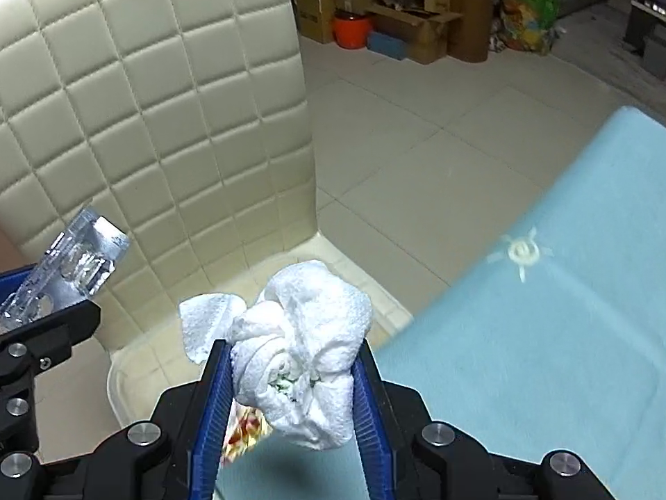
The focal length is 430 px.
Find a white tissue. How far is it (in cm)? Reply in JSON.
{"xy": [296, 341], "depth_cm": 11.1}
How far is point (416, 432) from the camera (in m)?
0.08
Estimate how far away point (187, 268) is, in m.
0.58
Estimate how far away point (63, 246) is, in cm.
17.9
